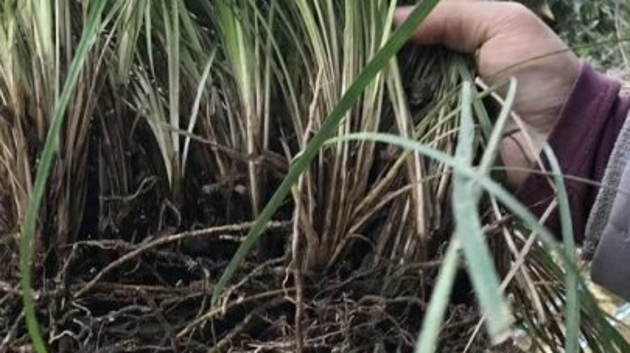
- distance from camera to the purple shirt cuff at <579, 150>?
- Roughly 1.018 m.
